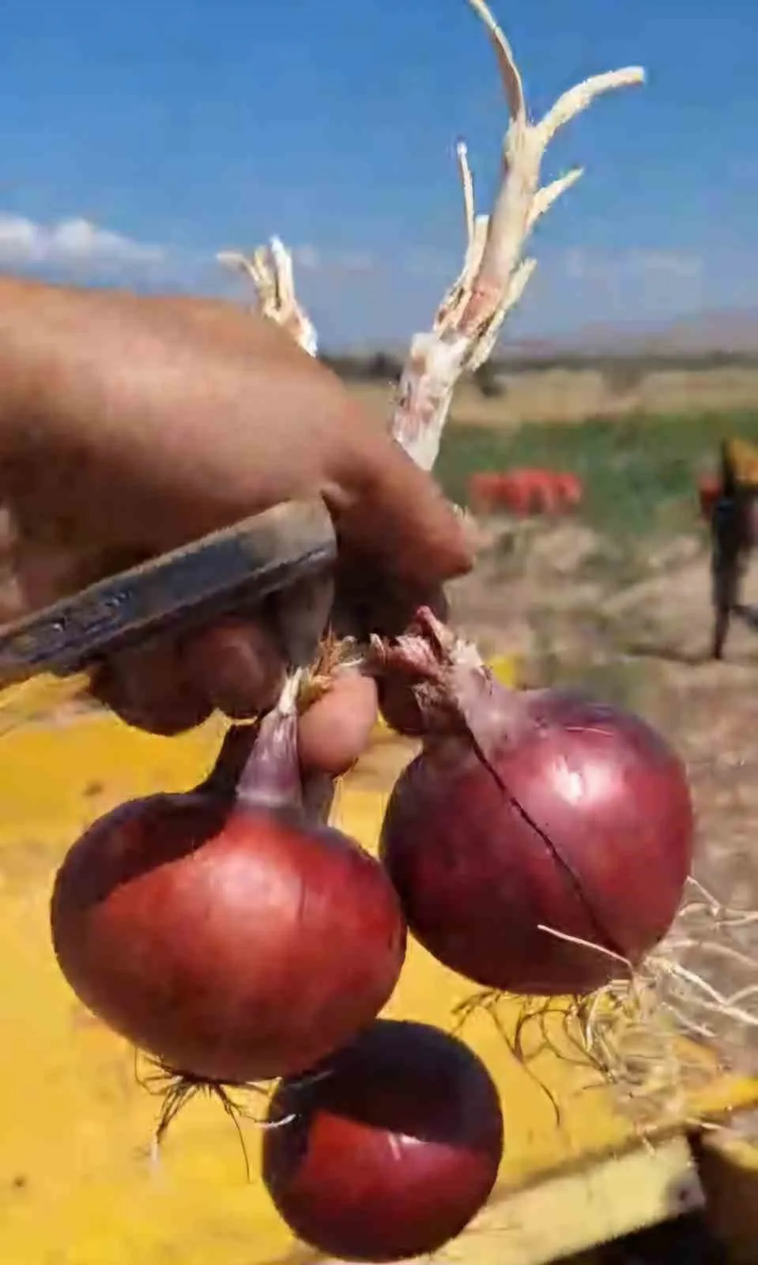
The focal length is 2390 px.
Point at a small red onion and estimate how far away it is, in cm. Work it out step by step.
Location: (530, 825)
Opposite edges: (409, 636), (621, 973)
Size in the image = √((621 - 409)² + (973 - 636)²) = 398 px
Real size ≈ 10.3 cm
Depth = focal length × real size / size in the image = 2390 × 10.3 / 398 = 61.9 cm
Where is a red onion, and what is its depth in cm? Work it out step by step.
Location: (229, 920)
Opposite edges: (58, 874), (400, 965)
Size in the image = √((400 - 58)² + (965 - 874)²) = 354 px
Real size ≈ 8.8 cm
Depth = focal length × real size / size in the image = 2390 × 8.8 / 354 = 59.4 cm
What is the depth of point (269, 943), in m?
0.586
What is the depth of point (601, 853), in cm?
60.7
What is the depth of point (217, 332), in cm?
61.0
